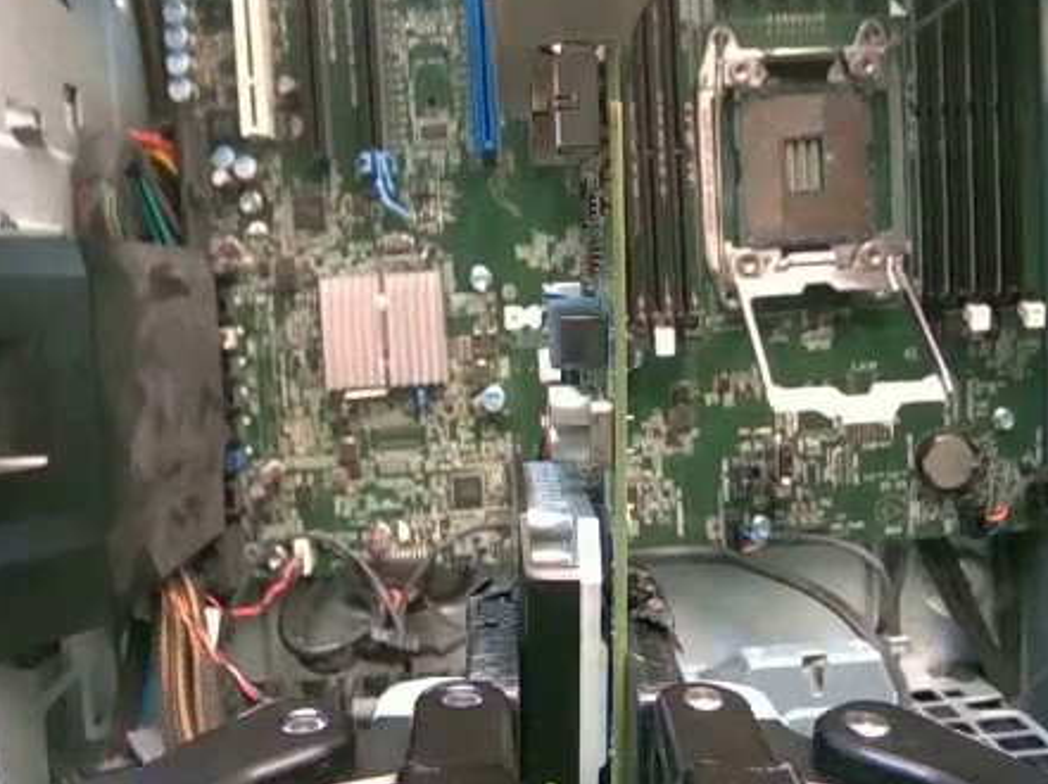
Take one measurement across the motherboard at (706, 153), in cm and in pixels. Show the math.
Real span ≈ 30.9 cm
Edge pixels: (181, 172), (1033, 142)
Span in the image = √((1033 − 181)² + (172 − 142)²) = 853 px
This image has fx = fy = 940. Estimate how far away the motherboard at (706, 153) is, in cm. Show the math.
Distance from the camera = focal length × real span ÷ span in the image = 940 × 30.9 ÷ 853 = 34.1 cm
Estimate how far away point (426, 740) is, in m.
0.096
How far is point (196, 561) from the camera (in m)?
0.306
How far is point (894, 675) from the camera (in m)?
0.280
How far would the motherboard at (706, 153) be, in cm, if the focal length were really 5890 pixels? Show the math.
Distance from the camera = focal length × real span ÷ span in the image = 5890 × 30.9 ÷ 853 = 213.4 cm
